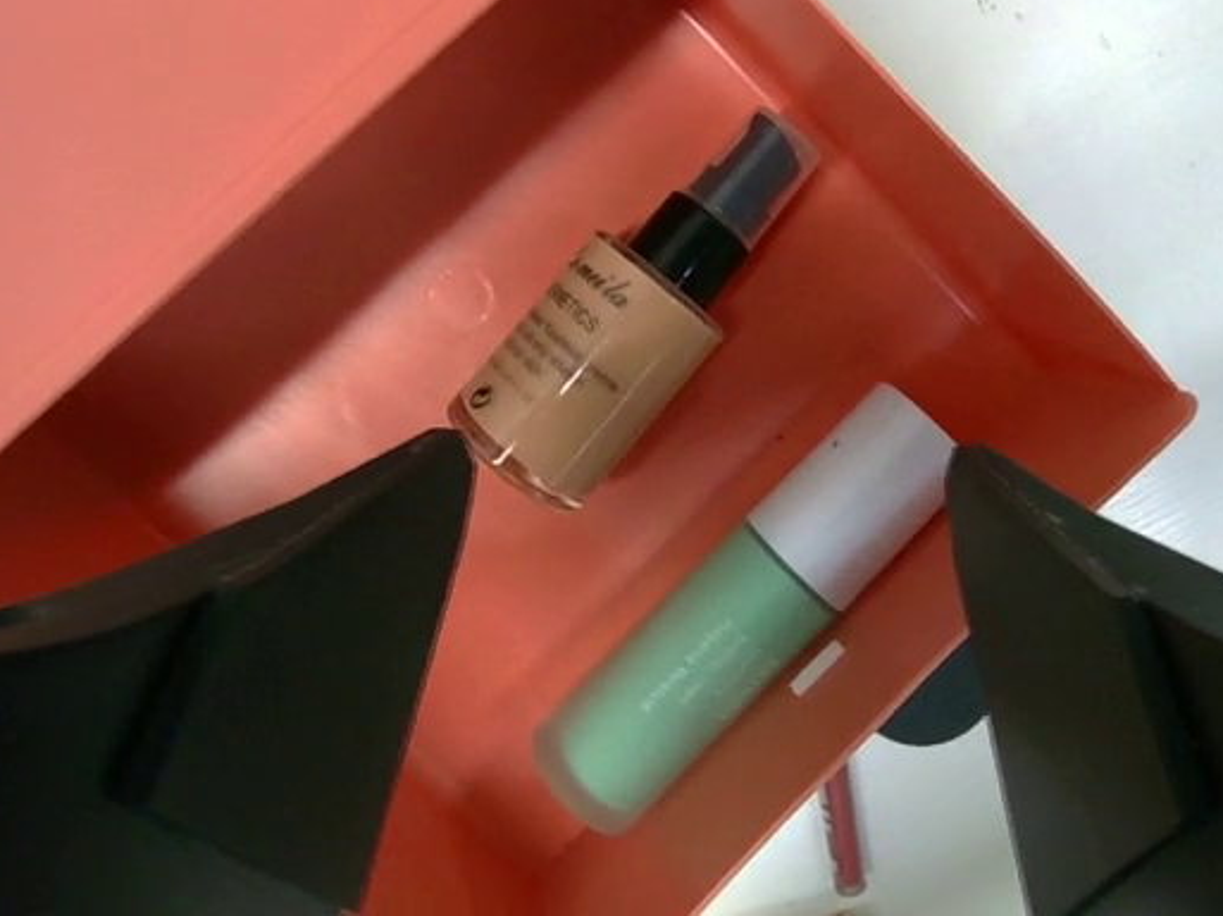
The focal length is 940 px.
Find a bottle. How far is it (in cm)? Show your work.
Pixel: (792, 568)
Edge pixels: (560, 799), (934, 424)
Size in pixels = sqrt((934 - 560)^2 + (799 - 424)^2) = 530 px
Real size ≈ 11.7 cm
Depth = focal length * real size / size in pixels = 940 * 11.7 / 530 = 20.8 cm
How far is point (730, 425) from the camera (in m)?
0.228
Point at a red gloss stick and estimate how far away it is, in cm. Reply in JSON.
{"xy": [840, 807], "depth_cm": 36.5}
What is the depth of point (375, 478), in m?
0.122
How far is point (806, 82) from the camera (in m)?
0.202
